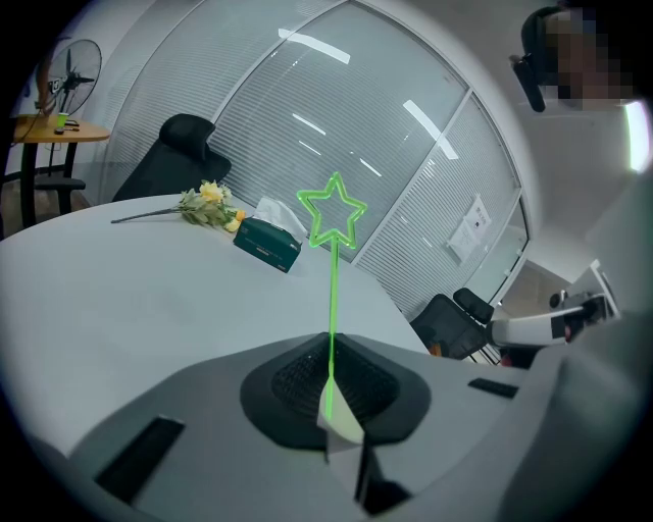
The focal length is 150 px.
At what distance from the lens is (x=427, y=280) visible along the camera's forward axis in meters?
1.066

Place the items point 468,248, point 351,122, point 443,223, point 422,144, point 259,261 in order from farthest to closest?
point 468,248
point 443,223
point 422,144
point 351,122
point 259,261

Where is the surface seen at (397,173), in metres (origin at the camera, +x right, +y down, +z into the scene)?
(0.382, -0.484, 0.750)

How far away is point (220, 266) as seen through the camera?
0.848ft

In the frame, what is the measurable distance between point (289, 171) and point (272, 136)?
0.205 meters

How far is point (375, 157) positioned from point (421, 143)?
32.5cm

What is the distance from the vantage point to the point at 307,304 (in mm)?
331

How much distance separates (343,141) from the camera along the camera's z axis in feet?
2.171

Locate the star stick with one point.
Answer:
(332, 306)

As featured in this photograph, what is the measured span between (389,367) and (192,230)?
1.359 feet

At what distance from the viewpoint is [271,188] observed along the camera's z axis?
71.5 centimetres

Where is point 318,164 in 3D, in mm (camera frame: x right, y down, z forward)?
(-50, -481, 698)

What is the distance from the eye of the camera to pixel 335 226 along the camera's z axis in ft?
2.723

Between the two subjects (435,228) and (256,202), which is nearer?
(256,202)

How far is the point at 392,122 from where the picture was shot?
635mm

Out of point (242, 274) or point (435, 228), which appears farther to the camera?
point (435, 228)

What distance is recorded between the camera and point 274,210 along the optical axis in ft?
1.186

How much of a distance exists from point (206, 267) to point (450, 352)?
1299 millimetres
